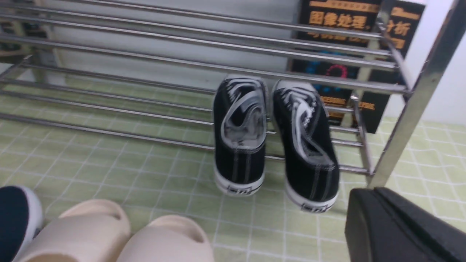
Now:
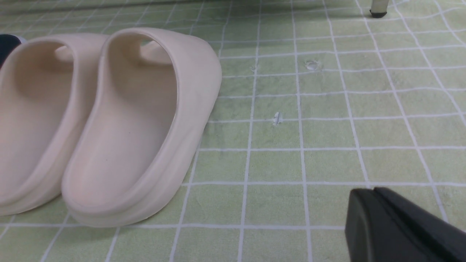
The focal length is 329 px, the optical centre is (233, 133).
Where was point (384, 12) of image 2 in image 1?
hidden
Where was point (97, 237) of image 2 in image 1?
out of view
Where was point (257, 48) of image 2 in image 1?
[250, 240]
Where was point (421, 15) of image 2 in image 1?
hidden
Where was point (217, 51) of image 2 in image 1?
[212, 234]
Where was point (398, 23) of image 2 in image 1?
hidden
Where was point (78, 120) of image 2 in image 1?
out of view
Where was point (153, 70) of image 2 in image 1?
out of view
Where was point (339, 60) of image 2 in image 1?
out of view
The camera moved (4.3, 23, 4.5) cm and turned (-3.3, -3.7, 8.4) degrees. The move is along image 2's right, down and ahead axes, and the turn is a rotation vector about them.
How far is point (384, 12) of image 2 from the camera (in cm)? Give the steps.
Match in image 1: hidden, so can't triangulate
Depth by eye ≈ 45.3 cm
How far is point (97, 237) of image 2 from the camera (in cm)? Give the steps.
Match in image 1: out of view, so can't triangulate
Depth by eye ≈ 26.1 cm
